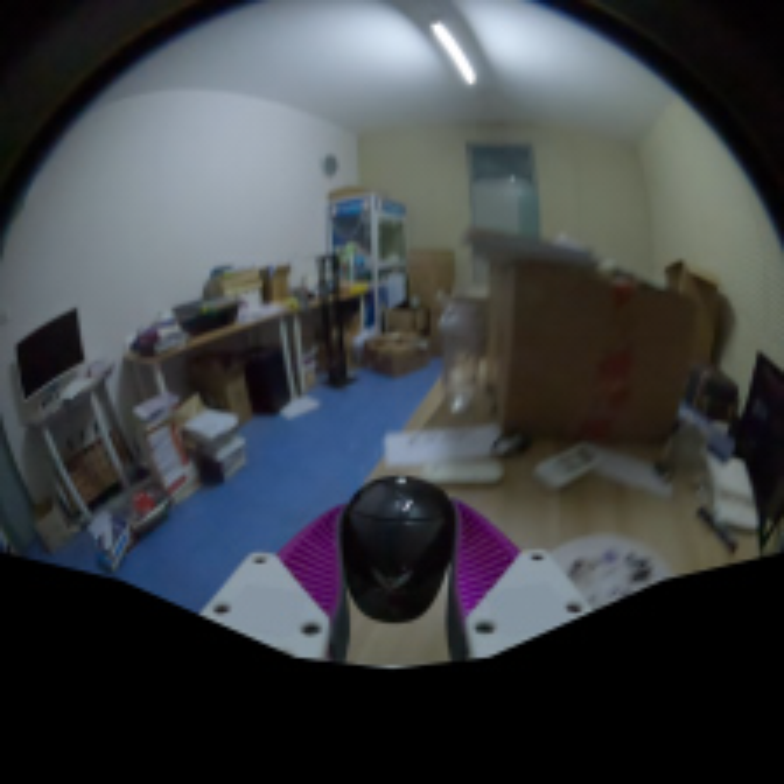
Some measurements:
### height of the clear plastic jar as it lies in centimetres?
21.7

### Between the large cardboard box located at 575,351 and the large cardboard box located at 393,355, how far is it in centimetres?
233.4

